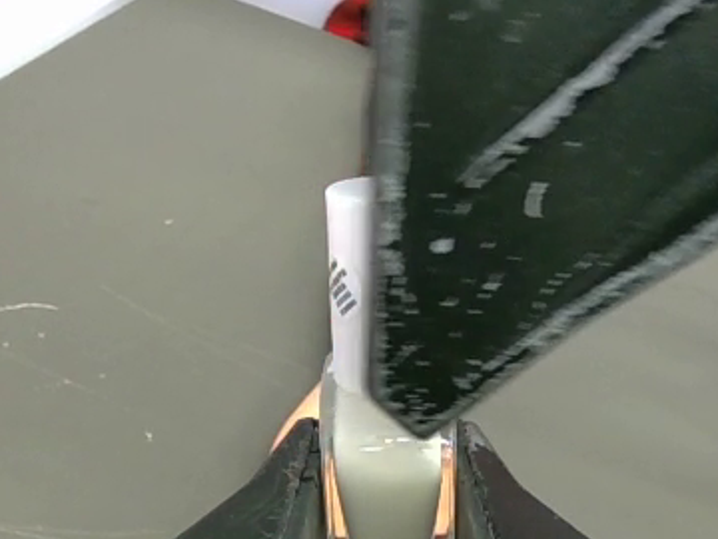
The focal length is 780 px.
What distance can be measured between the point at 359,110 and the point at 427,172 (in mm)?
641

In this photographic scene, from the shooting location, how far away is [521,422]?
0.482m

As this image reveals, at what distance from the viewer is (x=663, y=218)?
88mm

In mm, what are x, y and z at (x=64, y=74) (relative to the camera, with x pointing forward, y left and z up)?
(710, 258, 170)

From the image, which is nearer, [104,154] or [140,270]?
[140,270]

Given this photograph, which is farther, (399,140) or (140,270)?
(140,270)

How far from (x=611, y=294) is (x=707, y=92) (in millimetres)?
25

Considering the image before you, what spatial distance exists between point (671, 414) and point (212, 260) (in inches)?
13.01

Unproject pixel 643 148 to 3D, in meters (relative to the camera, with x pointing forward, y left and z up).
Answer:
(0.085, -0.031, 0.013)

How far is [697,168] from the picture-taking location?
86mm

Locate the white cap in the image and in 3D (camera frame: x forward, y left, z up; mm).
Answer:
(350, 260), at (108, 1, 1)

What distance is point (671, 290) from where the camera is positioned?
0.581 m

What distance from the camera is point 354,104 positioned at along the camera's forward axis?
71.9 centimetres

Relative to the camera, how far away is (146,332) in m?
0.507

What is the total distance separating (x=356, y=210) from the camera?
0.344ft

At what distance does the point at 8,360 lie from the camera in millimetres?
481

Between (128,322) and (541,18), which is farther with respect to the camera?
(128,322)

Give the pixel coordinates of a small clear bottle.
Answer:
(387, 506)

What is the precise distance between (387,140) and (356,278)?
0.088 feet
